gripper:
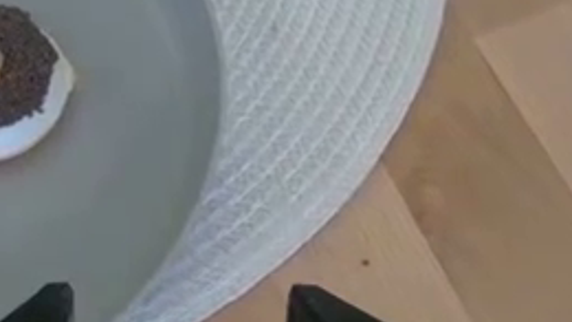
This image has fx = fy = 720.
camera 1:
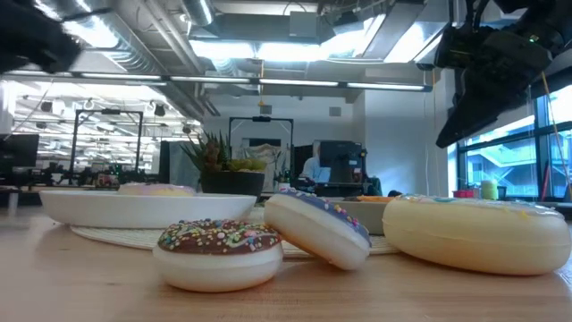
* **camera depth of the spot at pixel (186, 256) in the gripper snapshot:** 0.205 metres
